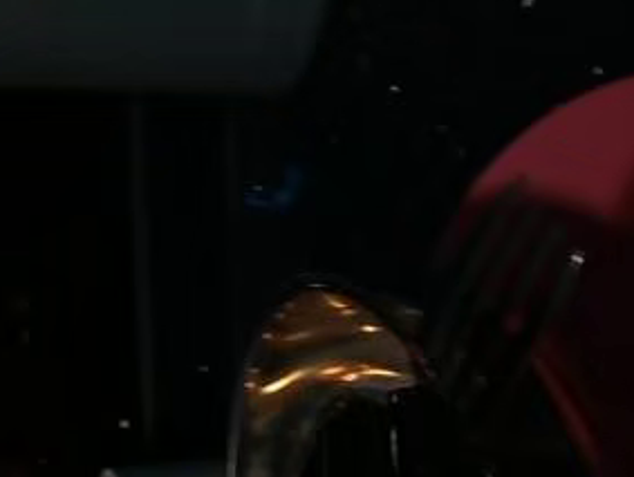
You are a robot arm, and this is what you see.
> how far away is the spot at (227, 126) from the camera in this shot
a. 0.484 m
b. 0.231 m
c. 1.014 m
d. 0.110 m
a
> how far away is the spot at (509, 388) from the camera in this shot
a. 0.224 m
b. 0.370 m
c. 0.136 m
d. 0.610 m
c
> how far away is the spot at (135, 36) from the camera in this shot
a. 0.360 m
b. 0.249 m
a
